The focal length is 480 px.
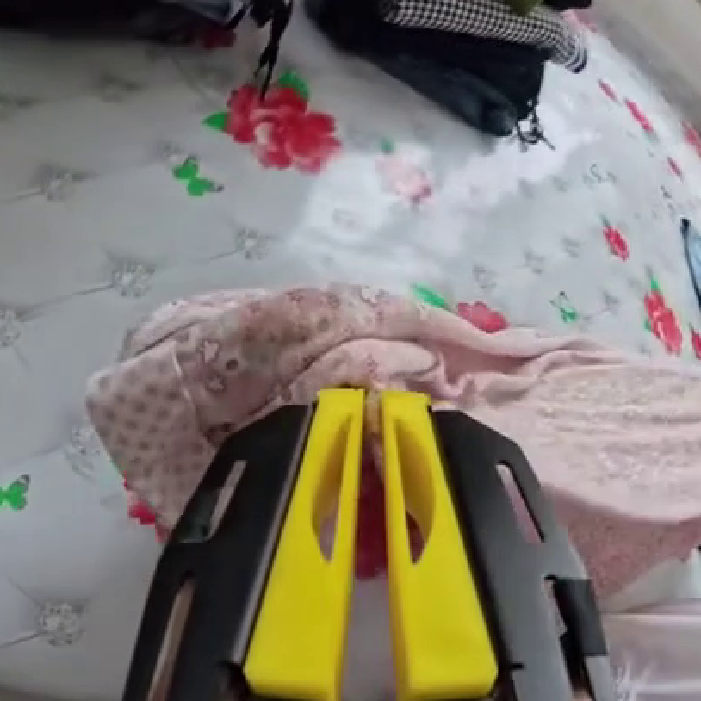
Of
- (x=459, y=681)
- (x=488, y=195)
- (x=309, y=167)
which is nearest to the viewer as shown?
(x=459, y=681)

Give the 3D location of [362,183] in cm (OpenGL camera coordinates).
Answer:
(1.3, 20.0, -56.4)

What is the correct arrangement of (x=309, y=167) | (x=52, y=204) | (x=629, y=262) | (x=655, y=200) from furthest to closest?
1. (x=655, y=200)
2. (x=629, y=262)
3. (x=309, y=167)
4. (x=52, y=204)

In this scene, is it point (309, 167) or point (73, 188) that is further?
point (309, 167)

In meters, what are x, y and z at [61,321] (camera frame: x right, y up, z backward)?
(-0.238, 0.027, -0.362)

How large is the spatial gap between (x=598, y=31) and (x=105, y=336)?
1.81 meters

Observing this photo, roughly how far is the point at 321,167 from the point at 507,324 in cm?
29.8

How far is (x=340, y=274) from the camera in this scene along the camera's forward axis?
0.50m

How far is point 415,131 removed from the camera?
0.65 meters

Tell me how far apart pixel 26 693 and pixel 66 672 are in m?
0.04

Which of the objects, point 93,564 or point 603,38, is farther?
point 603,38

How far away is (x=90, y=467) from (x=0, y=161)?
300 millimetres

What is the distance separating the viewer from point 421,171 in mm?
621

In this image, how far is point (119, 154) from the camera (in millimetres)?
434

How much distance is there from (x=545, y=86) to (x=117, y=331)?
0.99m

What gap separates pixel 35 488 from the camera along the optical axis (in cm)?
31.1

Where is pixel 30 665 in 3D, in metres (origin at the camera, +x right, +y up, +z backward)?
(-0.238, -0.221, -0.260)

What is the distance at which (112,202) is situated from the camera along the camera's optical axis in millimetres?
415

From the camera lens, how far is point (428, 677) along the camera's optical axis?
58 millimetres

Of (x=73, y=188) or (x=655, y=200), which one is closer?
(x=73, y=188)

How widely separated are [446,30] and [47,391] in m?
0.68

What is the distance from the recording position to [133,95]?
462 millimetres

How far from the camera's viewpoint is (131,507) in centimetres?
33.9
